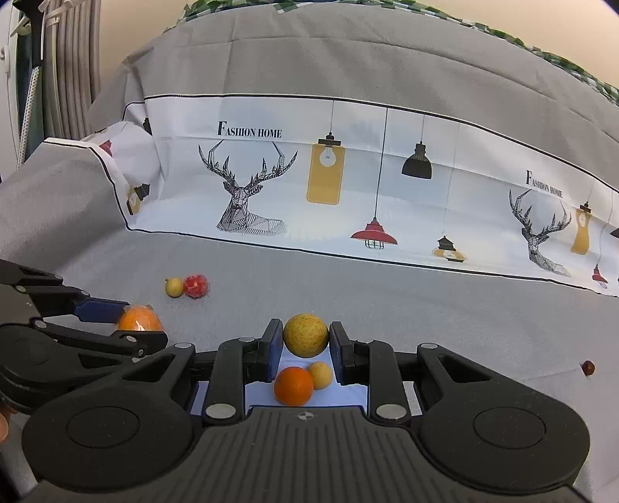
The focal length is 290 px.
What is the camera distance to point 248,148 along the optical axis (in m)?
0.522

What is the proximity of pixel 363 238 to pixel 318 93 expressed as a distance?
0.280 metres

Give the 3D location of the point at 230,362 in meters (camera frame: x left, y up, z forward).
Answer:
(0.023, -0.031, 0.082)

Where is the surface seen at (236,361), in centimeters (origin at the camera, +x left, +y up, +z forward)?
(2.2, -3.1, 8.3)

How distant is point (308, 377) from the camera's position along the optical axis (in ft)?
0.819

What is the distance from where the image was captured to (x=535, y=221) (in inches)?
18.33

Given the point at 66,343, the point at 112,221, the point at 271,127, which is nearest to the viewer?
the point at 66,343

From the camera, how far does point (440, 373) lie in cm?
7.1

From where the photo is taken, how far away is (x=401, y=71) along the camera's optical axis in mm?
425

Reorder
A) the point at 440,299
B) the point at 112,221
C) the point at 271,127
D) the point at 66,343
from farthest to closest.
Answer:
1. the point at 271,127
2. the point at 112,221
3. the point at 440,299
4. the point at 66,343

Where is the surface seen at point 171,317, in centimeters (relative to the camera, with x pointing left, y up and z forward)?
(16.9, -7.3, 32.9)

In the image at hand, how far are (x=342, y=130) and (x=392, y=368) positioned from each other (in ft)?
1.612

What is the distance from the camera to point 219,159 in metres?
0.525

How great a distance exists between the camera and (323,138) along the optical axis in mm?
499

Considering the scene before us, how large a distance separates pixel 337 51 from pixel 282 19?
0.137m

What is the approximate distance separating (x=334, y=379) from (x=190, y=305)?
0.203m

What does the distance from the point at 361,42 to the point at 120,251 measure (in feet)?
1.872

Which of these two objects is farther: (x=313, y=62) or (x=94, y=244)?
(x=313, y=62)

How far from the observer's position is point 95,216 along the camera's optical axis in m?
0.379

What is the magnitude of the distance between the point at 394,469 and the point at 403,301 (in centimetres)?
35.6

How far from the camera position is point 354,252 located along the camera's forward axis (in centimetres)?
46.3

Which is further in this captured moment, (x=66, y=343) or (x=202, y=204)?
(x=202, y=204)

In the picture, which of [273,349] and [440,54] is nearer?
[273,349]
